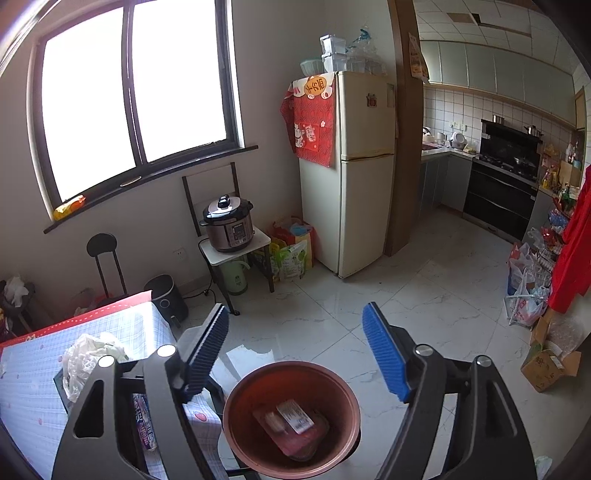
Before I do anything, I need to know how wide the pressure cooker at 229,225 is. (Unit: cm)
28.4 cm
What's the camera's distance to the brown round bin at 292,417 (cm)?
46.0 cm
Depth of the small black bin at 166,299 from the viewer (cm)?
123.0 cm
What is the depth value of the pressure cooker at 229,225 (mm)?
1165 mm
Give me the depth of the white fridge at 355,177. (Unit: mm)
1232 mm
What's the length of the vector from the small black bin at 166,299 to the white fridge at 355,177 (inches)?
53.3 in
